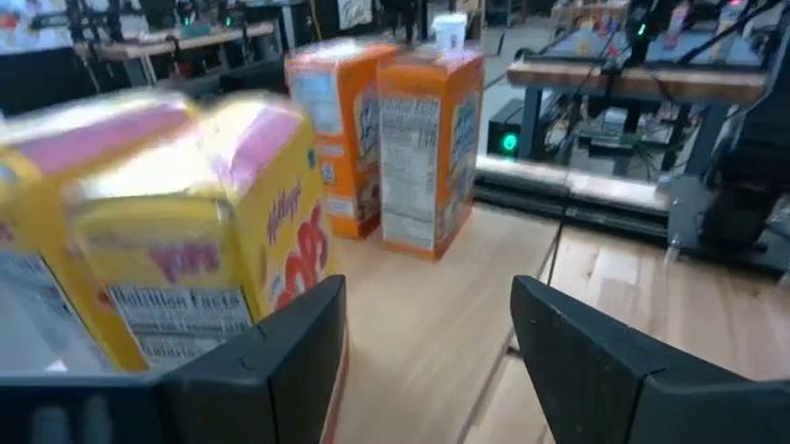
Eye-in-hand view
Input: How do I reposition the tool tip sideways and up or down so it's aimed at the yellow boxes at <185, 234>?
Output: left: 5.8 centimetres, up: 2.3 centimetres
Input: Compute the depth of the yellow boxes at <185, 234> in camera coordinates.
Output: approx. 9.0 centimetres
